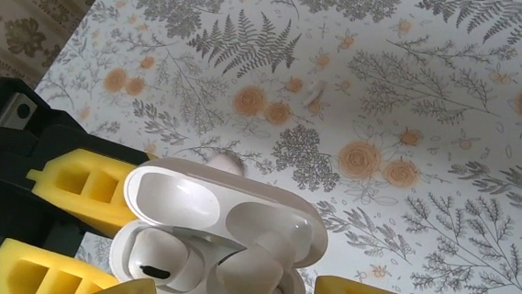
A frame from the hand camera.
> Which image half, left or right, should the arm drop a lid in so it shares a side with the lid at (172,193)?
left
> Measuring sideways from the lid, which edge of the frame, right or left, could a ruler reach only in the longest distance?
right
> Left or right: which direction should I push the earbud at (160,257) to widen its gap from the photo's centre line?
left
